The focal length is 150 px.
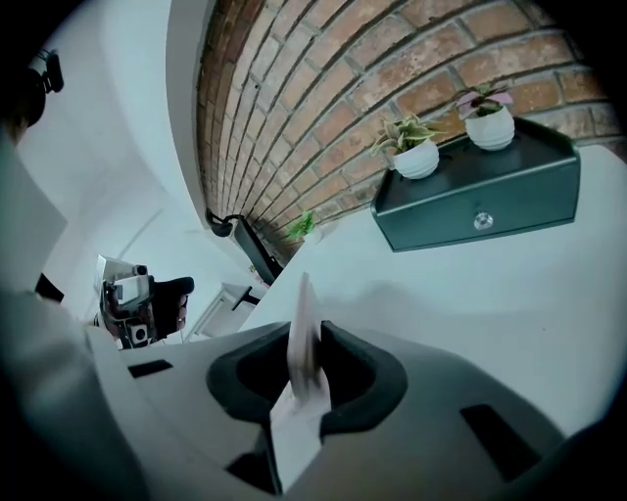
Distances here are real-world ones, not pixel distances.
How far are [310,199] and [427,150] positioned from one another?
1.304ft

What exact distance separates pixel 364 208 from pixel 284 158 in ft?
0.949

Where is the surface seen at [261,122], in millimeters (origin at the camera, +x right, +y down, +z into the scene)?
(-148, -374, 346)

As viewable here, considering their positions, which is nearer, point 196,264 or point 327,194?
point 327,194

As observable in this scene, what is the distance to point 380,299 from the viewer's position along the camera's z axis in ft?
0.579

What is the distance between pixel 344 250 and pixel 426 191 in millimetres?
209

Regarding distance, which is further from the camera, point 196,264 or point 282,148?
point 196,264

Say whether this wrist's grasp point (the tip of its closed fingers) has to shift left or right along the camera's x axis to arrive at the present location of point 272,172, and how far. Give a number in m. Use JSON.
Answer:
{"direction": "left", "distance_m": 0.133}

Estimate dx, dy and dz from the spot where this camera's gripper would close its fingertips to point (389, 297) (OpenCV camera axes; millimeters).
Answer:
(105, 8, 62)

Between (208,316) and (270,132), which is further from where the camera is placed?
(208,316)

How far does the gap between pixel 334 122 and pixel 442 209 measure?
0.285m

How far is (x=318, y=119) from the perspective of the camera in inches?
10.73

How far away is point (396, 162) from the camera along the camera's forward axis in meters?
0.169

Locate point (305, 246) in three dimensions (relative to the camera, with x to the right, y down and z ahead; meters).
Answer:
(-0.023, -0.012, 0.526)

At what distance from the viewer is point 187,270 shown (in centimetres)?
168.4

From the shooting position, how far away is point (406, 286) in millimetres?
162

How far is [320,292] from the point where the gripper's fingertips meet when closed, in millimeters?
173

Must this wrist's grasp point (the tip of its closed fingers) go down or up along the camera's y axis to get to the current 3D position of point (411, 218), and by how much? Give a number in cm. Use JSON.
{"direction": "up", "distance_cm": 9.0}

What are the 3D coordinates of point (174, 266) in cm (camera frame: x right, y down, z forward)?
(-188.0, 23.6, 161.1)

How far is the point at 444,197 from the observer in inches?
4.57

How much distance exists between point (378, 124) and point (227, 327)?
220.2 centimetres

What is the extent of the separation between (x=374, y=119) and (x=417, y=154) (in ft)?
0.511

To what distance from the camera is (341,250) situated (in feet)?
1.103

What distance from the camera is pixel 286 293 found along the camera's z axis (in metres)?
0.368

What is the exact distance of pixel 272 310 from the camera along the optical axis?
0.348m

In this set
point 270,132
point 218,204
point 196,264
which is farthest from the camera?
point 196,264

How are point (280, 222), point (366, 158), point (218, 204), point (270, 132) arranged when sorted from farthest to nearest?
point (218, 204) → point (280, 222) → point (270, 132) → point (366, 158)
